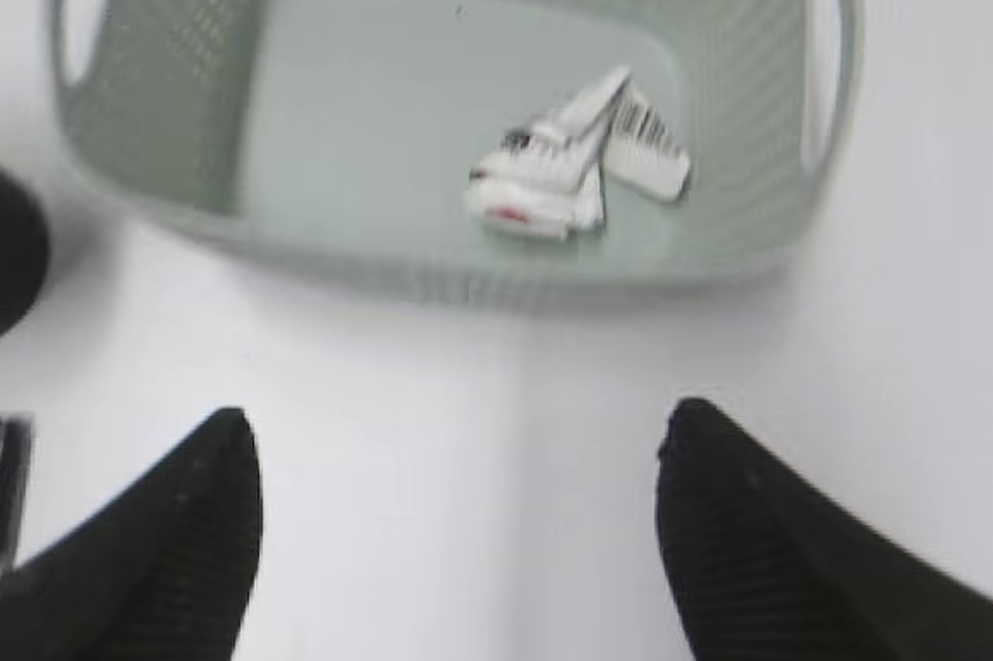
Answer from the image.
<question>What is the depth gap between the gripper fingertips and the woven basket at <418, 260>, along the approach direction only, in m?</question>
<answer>0.10m ahead.</answer>
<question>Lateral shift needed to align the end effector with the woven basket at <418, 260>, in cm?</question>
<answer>My estimate is 1cm left.</answer>
